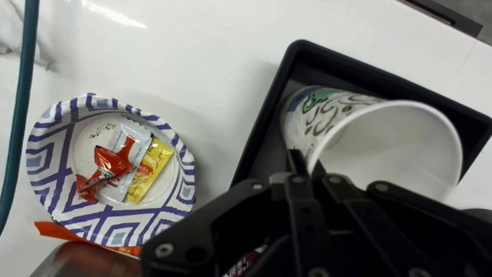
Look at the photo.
For a two-finger grasp, how wide is the patterned bowl in cm? Answer in a sentence.
Answer: My estimate is 15.0 cm.
Say the depth of the patterned bowl. (Unit: cm) Tell me briefly.
Answer: 26.0 cm.
I want to know how far the cup is from the camera. (Unit: cm) Answer in a sentence.
Answer: It's about 22.4 cm away.
